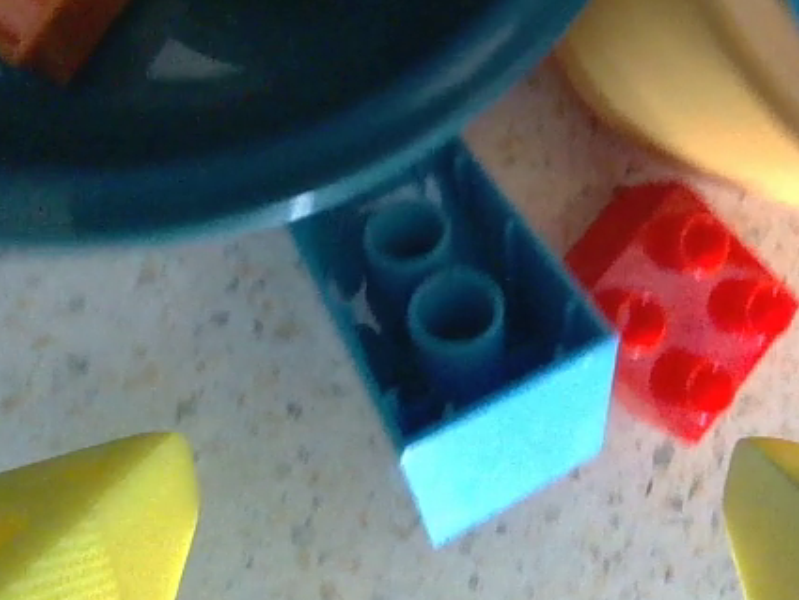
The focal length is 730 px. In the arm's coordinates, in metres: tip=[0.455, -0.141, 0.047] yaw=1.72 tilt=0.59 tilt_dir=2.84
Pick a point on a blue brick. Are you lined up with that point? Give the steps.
Blue brick: pixel (469, 378)
Spot straight below the gripper: (457, 472)
Offset right in the picture: about 0.002 m
Offset up in the picture: about 0.012 m
Picture right, in the arm's axes = (cos(yaw), sin(yaw)) = (cos(1.72), sin(1.72)) = (-0.149, 0.989)
Picture up, in the arm's axes = (-sin(yaw), cos(yaw)) = (-0.989, -0.149)
Move = offset right * picture right + offset up * picture up = 0.002 * (-0.149, 0.989) + 0.012 * (-0.989, -0.149) = (-0.012, 0.000) m
Goal = tip + move = (0.455, -0.141) + (-0.012, 0.000) = (0.443, -0.141) m
Length of the move = sqrt((-0.012)^2 + 0.000^2) = 0.012 m
Lined up (within 0.02 m)? 0.012 < 0.02, so yes
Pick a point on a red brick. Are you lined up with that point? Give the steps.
Red brick: pixel (679, 305)
Spot straight below the gripper: (457, 472)
Offset right in the picture: about 0.040 m
Offset up in the picture: about 0.020 m
Picture right, in the arm's axes = (cos(yaw), sin(yaw)) = (cos(1.72), sin(1.72)) = (-0.149, 0.989)
Picture up, in the arm's axes = (-sin(yaw), cos(yaw)) = (-0.989, -0.149)
Move = offset right * picture right + offset up * picture up = 0.040 * (-0.149, 0.989) + 0.020 * (-0.989, -0.149) = (-0.026, 0.037) m
Goal = tip + move = (0.455, -0.141) + (-0.026, 0.037) = (0.429, -0.104) m
Length of the move = sqrt((-0.026)^2 + 0.037^2) = 0.045 m
Lined up (within 0.02 m)? 0.045 >= 0.02, so no
